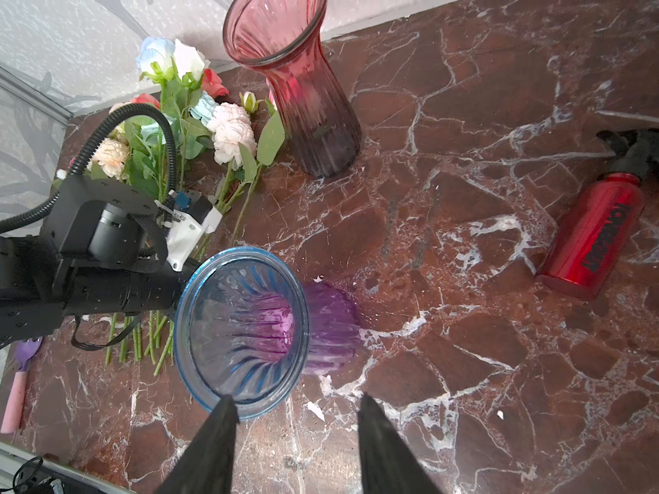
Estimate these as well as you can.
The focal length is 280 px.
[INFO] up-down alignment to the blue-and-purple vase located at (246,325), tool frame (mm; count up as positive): -72
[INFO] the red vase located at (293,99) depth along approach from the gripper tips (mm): 269
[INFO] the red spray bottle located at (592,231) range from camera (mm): 265
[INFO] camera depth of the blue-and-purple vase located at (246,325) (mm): 234
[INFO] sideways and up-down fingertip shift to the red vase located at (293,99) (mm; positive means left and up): -4, 88
